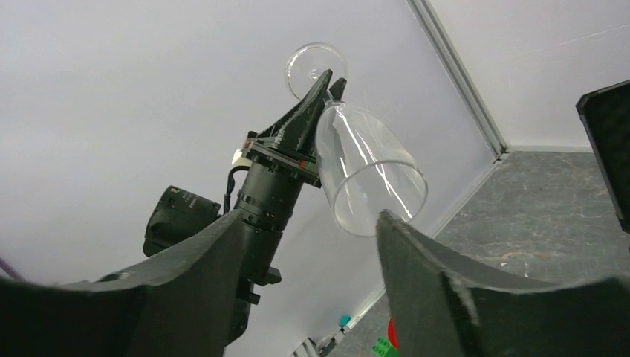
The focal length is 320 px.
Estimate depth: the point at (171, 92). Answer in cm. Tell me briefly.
From where the picture was taken, the point at (171, 92) is about 61 cm away.

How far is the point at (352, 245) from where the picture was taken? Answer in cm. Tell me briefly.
In camera coordinates, the point at (352, 245) has a depth of 79 cm.

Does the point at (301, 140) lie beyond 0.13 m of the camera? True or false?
true

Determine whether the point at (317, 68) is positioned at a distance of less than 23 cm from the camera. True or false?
false

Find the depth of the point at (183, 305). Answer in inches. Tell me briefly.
The depth of the point at (183, 305) is 3 in.

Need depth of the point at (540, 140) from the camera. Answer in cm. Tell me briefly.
The point at (540, 140) lies at roughly 78 cm from the camera.

